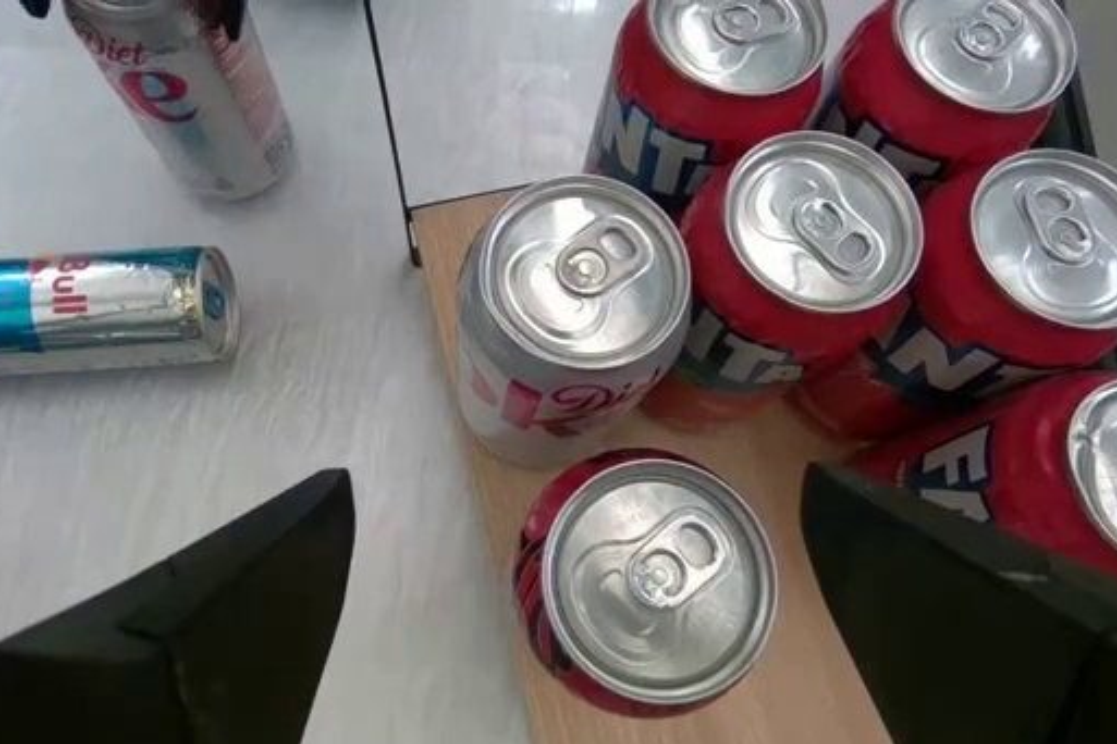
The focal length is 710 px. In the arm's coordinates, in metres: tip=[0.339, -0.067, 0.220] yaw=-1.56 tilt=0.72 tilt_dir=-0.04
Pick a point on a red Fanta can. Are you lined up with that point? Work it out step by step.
Red Fanta can: at (954, 75)
Spot straight below the gripper: (539, 557)
Offset right in the picture ≈ 0.122 m
Offset up in the picture ≈ 0.137 m
Picture right, in the arm's axes = (cos(yaw), sin(yaw)) = (cos(-1.56), sin(-1.56)) = (0.011, -1.000)
Picture up, in the arm's axes = (-sin(yaw), cos(yaw)) = (1.000, 0.011)
Move = offset right × picture right + offset up × picture up = 0.122 × (0.011, -1.000) + 0.137 × (1.000, 0.011) = (0.138, -0.120) m
New position = tip + move = (0.339, -0.067) + (0.138, -0.120) = (0.477, -0.187) m
Distance to move = √(0.138² + (-0.120)²) = 0.183 m
Lined up (within 0.02 m)? 0.183 ≥ 0.02, so no
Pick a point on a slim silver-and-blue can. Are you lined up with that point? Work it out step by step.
Slim silver-and-blue can: at (118, 307)
Spot straight below the gripper: (539, 557)
Offset right in the picture ≈ -0.166 m
Offset up in the picture ≈ 0.116 m
Picture right, in the arm's axes = (cos(yaw), sin(yaw)) = (cos(-1.56), sin(-1.56)) = (0.011, -1.000)
Picture up, in the arm's axes = (-sin(yaw), cos(yaw)) = (1.000, 0.011)
Move = offset right × picture right + offset up × picture up = -0.166 × (0.011, -1.000) + 0.116 × (1.000, 0.011) = (0.114, 0.167) m
New position = tip + move = (0.339, -0.067) + (0.114, 0.167) = (0.453, 0.100) m
Distance to move = √(0.114² + 0.167²) = 0.202 m
Lined up (within 0.02 m)? 0.202 ≥ 0.02, so no
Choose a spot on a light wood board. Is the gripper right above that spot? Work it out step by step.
Light wood board: at (791, 729)
Spot straight below the gripper: (539, 557)
Offset right in the picture ≈ 0.107 m
Offset up in the picture ≈ -0.048 m
Picture right, in the arm's axes = (cos(yaw), sin(yaw)) = (cos(-1.56), sin(-1.56)) = (0.011, -1.000)
Picture up, in the arm's axes = (-sin(yaw), cos(yaw)) = (1.000, 0.011)
Move = offset right × picture right + offset up × picture up = 0.107 × (0.011, -1.000) + (-0.048) × (1.000, 0.011) = (-0.047, -0.108) m
New position = tip + move = (0.339, -0.067) + (-0.047, -0.108) = (0.292, -0.175) m
Distance to move = √((-0.047)² + (-0.108)²) = 0.118 m
Lined up (within 0.02 m)? 0.118 ≥ 0.02, so no
